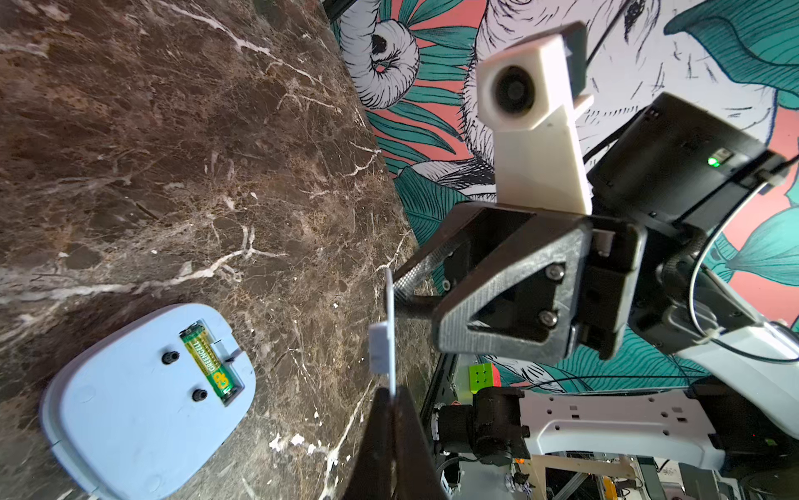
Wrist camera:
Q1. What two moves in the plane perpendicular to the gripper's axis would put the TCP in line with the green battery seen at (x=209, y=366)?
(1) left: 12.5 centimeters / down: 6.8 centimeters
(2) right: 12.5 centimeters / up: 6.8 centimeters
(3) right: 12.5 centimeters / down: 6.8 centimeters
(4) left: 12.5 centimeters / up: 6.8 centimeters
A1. 1

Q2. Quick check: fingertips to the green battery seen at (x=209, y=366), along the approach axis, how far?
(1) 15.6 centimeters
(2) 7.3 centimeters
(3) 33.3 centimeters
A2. 2

